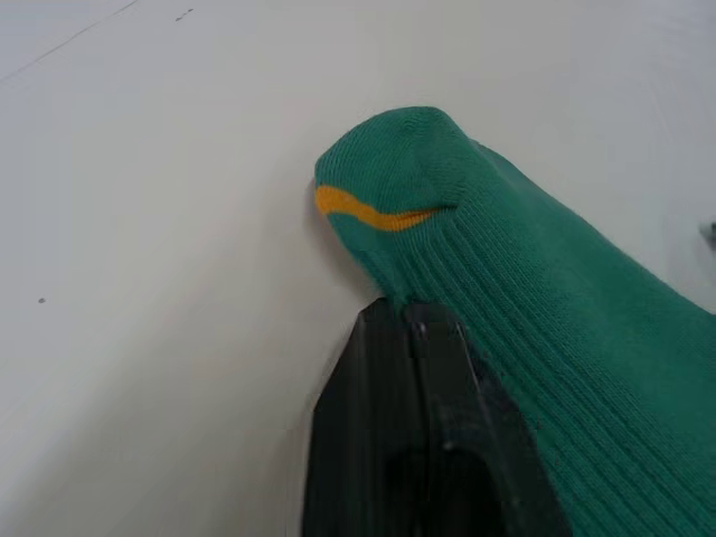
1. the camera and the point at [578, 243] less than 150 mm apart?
Yes.
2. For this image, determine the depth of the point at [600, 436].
79 mm.
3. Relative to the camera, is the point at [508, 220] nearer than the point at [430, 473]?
No.
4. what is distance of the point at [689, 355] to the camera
98 mm.
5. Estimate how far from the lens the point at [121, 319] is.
94 mm.
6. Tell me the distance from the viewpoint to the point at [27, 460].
77 mm.
